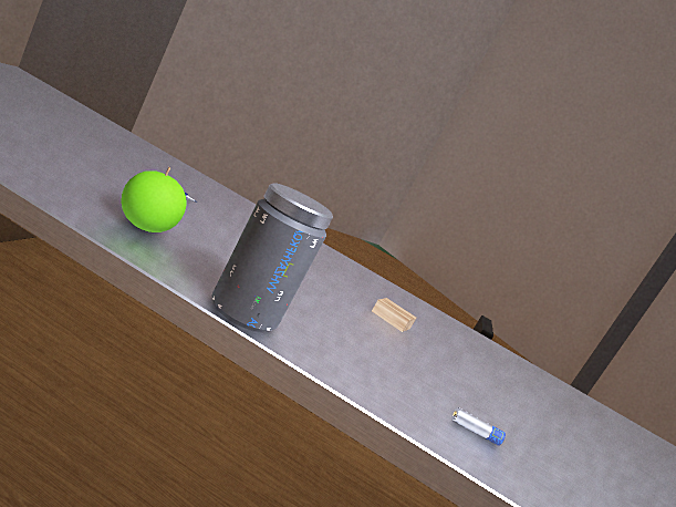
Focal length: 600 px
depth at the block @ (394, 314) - 0.787 m
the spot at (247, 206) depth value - 0.997 m
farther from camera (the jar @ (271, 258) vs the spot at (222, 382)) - the spot at (222, 382)
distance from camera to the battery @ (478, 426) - 0.590 m
